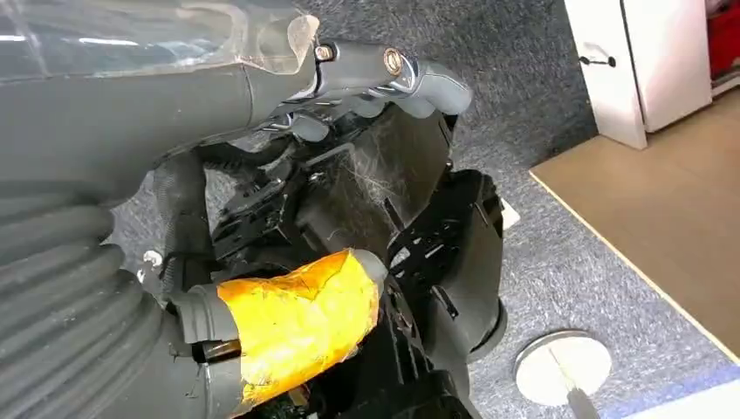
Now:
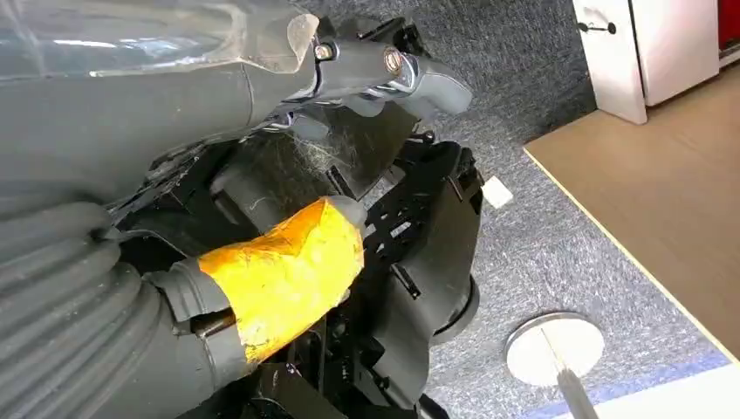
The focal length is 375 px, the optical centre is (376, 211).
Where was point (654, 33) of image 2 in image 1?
[651, 65]
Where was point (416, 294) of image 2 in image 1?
[454, 314]
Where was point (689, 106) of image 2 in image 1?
[686, 133]
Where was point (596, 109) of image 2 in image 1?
[598, 135]
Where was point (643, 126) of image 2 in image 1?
[644, 151]
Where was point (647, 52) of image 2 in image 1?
[646, 82]
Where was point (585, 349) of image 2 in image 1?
[592, 368]
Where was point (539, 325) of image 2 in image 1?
[547, 343]
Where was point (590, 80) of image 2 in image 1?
[591, 108]
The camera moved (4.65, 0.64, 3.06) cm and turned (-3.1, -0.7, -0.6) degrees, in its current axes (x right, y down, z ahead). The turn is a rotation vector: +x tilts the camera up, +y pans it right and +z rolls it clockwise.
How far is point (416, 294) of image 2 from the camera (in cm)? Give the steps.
Same point in image 1: (454, 314)
Lens distortion: small
Corrected for the turn = (454, 314) rotated by (3.1, 0.7, 0.6) degrees = (457, 294)
Disparity in x = 457 - 416 = 41 px
Pixels from centre = 457 - 376 = 81 px
Depth = (focal length * move right - pixels from centre * move ahead) / disparity = (375 * 4.65 - 81 * 3.06) / 41 = (1743.75 - 247.86) / 41 = 1495.89 / 41 = 36.5 cm
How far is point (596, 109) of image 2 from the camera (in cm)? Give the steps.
Same point in image 1: (598, 135)
Lens distortion: small
Corrected for the turn = (598, 135) rotated by (3.1, 0.7, 0.6) degrees = (608, 115)
Disparity in x = 608 - 596 = 12 px
Pixels from centre = 608 - 376 = 232 px
Depth = (focal length * move right - pixels from centre * move ahead) / disparity = (375 * 4.65 - 232 * 3.06) / 12 = (1743.75 - 709.92) / 12 = 1033.83 / 12 = 86.2 cm
